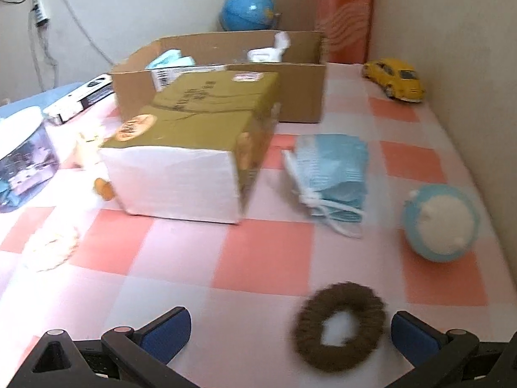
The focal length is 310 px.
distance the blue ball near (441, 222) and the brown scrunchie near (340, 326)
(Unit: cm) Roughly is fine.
The distance is about 8cm.

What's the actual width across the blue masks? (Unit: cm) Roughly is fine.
The blue masks: about 4cm.

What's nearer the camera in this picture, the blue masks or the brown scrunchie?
The brown scrunchie, I think.

